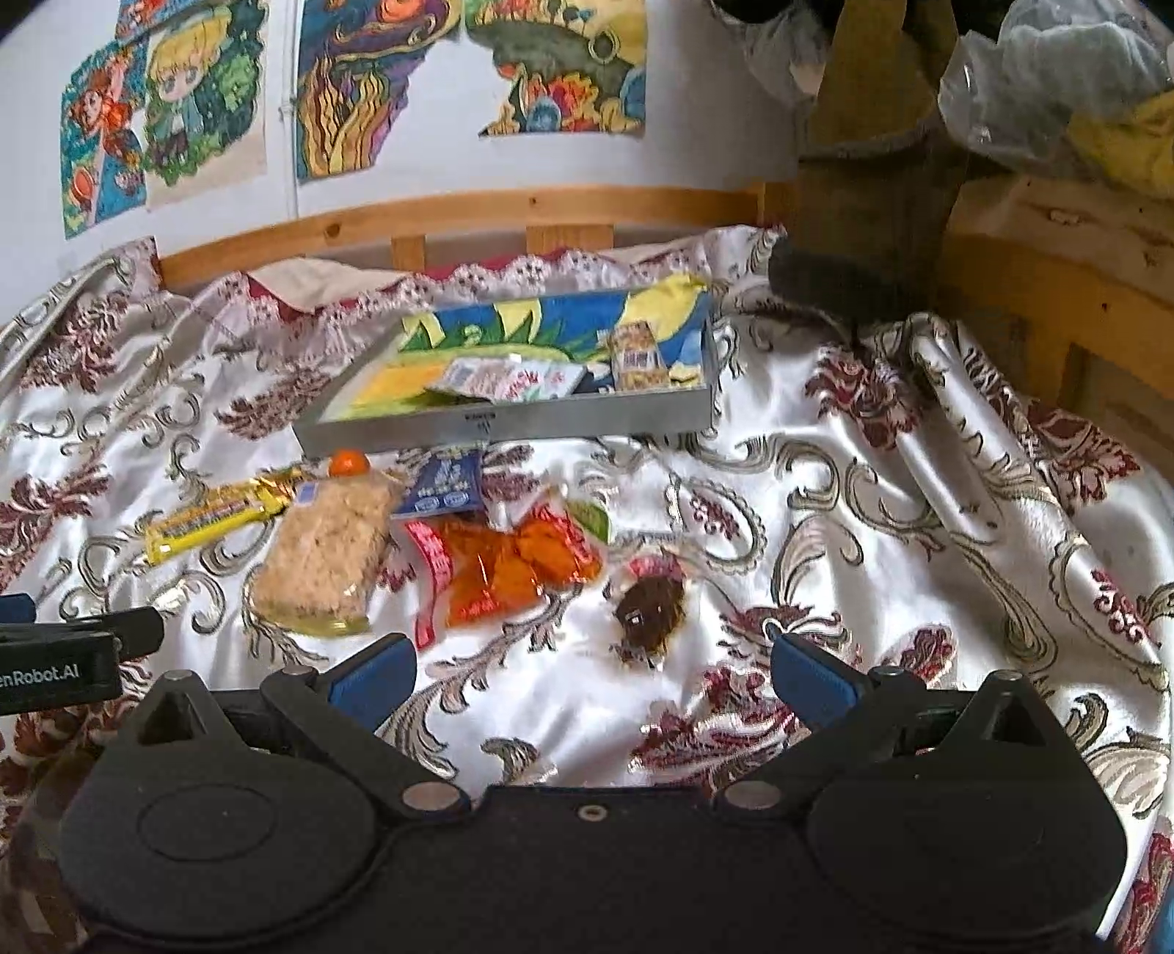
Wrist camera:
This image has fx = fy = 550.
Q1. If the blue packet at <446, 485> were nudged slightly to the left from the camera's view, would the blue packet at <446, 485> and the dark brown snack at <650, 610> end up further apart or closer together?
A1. further apart

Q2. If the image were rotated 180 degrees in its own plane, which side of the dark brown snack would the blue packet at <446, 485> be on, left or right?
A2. right

